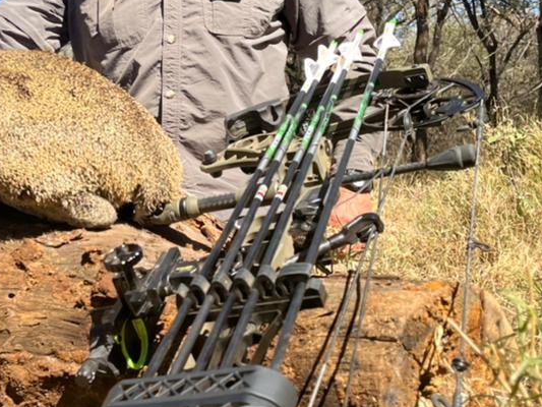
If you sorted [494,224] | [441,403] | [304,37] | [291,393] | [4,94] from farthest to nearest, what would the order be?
[494,224] > [304,37] > [4,94] > [441,403] > [291,393]

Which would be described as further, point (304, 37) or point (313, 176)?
point (304, 37)

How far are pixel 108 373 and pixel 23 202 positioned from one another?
0.90 meters

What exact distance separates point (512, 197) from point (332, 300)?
4299mm

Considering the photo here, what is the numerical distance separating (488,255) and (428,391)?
2.74 m

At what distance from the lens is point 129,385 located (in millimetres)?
1885

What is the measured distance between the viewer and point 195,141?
4.79m

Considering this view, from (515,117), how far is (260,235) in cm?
1098

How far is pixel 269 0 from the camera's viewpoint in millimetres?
4943

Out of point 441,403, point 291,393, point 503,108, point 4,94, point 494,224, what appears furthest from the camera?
point 503,108

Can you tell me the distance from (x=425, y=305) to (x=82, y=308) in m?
1.27

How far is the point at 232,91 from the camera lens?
4814mm

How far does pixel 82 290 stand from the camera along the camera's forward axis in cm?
320

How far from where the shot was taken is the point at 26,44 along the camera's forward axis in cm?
496

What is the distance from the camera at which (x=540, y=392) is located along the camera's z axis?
204 cm

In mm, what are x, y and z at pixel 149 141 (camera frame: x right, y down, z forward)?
(-529, -269, 3631)

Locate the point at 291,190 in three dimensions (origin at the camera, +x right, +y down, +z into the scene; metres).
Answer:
(0.05, -0.04, 2.40)

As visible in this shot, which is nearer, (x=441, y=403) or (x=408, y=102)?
(x=441, y=403)

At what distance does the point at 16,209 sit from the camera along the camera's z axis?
3.49 m

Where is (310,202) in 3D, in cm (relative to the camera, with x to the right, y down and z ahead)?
(12, -1, 265)

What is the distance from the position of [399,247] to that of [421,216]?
44.3 inches

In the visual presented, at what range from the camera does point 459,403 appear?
83.2 inches
